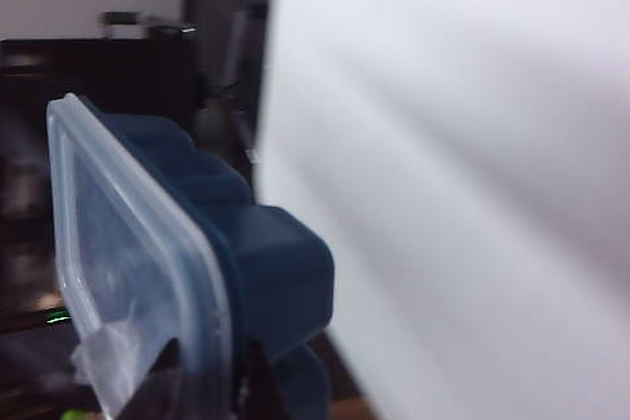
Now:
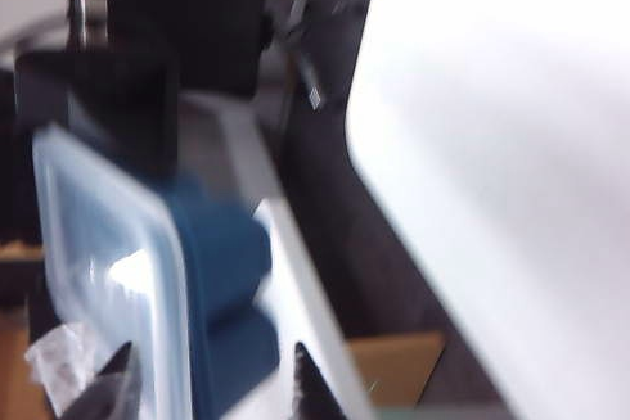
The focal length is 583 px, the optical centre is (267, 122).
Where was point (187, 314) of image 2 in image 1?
moved
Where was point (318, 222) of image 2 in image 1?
hidden
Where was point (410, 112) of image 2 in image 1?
[303, 167]
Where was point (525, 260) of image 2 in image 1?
[396, 300]
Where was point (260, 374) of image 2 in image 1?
moved
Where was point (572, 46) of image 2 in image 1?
[415, 105]
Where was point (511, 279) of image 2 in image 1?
[387, 319]
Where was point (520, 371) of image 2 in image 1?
[401, 408]
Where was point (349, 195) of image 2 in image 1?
hidden
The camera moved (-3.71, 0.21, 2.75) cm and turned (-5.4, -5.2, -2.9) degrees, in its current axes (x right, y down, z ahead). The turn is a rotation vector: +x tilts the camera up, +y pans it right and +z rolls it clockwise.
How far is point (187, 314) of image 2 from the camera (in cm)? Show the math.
Match in image 1: it moved, so can't triangulate
Estimated depth: about 12.9 cm
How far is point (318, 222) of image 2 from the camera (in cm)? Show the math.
Match in image 1: hidden, so can't triangulate
Estimated depth: about 247.1 cm
